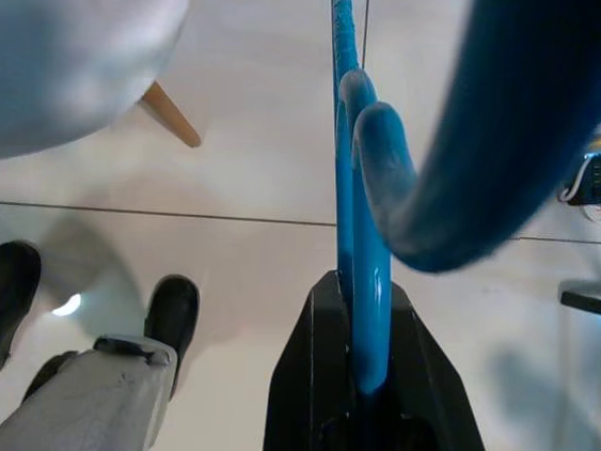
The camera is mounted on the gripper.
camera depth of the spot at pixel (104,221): 57.5 cm
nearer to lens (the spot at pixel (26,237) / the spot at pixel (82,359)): the spot at pixel (82,359)
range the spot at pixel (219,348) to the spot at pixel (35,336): 23.4 cm
